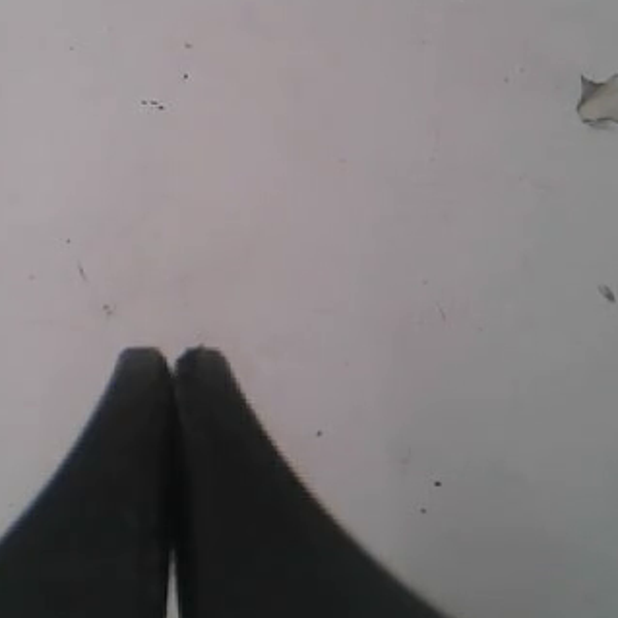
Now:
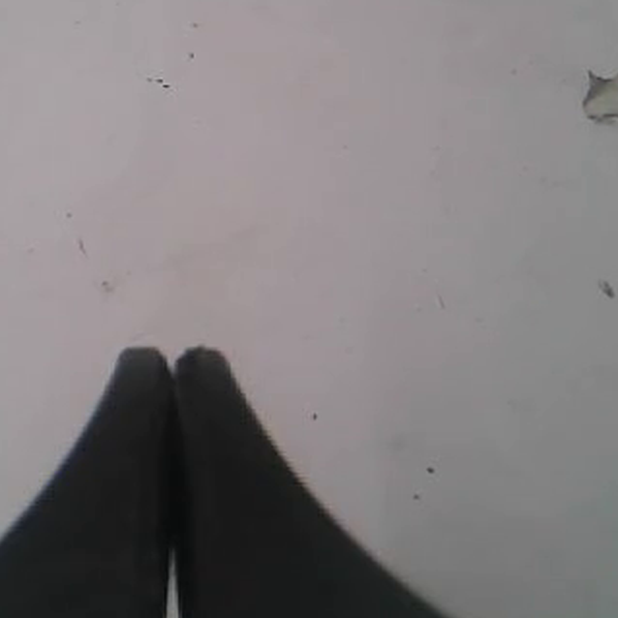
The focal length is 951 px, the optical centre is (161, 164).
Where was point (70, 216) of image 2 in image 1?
[68, 239]
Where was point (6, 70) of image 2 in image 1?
[1, 96]
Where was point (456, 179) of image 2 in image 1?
[451, 188]
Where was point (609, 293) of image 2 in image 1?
[609, 297]
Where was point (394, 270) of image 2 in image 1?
[392, 282]
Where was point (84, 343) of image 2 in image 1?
[84, 367]
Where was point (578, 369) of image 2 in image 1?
[580, 375]
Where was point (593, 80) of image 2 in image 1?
[586, 84]
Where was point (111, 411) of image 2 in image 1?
on the gripper
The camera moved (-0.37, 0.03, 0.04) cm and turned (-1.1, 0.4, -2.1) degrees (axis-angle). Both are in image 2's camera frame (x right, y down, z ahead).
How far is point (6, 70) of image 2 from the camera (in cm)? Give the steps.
Match in image 1: (1, 96)
Lens distortion: small
With the camera's turn undone = (1, 96) rotated by (1.1, -0.4, 2.1) degrees = (-3, 72)
Parallax in x = -3 - 6 = -9 px, too small to triangulate
Depth ~ 33.6 cm
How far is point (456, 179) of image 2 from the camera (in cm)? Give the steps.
Match in image 1: (451, 188)
Lens distortion: small
With the camera's turn undone = (451, 188) rotated by (1.1, -0.4, 2.1) degrees = (443, 180)
Parallax in x = 443 - 456 = -13 px
Pixels from centre = 443 - 161 = 282 px
Depth = (focal length * move right - pixels from centre * move ahead) / parallax = (951 * (-0.37) - 282 * 0.04) / (-13) = (-351.87 - 11.28) / (-13) = -363.15 / (-13) = 27.9 cm
